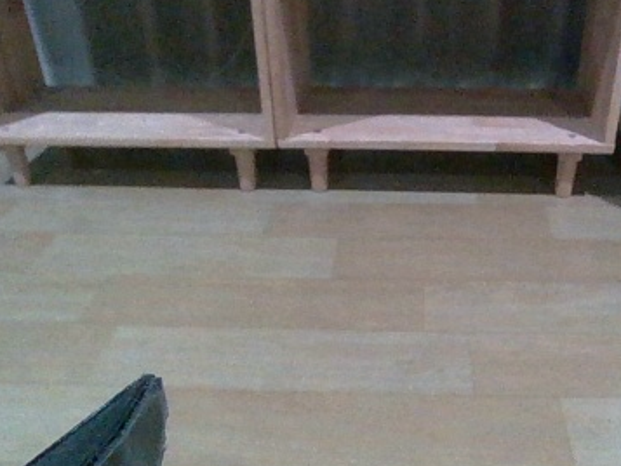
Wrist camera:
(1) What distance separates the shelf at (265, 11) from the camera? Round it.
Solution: 46 inches
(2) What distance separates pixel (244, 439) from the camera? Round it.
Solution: 31 inches
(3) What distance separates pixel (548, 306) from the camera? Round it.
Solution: 38 inches
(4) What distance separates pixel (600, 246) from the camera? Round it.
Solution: 42 inches
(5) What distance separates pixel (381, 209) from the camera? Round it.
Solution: 48 inches
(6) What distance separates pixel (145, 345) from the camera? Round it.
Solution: 37 inches
